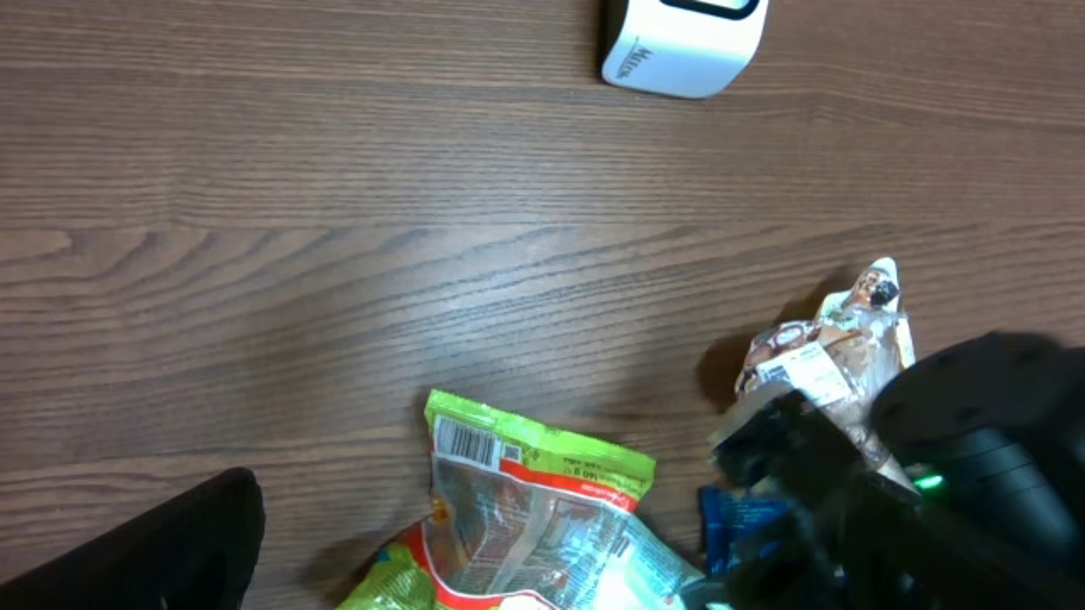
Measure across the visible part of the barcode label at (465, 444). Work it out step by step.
Actual span: about 3.7 cm
Endpoints: (434, 434), (498, 455)
Apparent span = sqrt((498 - 434)^2 + (455 - 434)^2) = 67 px
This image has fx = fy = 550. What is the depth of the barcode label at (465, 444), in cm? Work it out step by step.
Depth = focal length * actual span / apparent span = 550 * 3.7 / 67 = 30.4 cm
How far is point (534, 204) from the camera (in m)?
0.36
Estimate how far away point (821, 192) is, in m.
0.42
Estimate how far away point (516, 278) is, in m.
0.35
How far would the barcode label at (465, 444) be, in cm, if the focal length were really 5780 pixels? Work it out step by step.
Depth = focal length * actual span / apparent span = 5780 * 3.7 / 67 = 319.2 cm
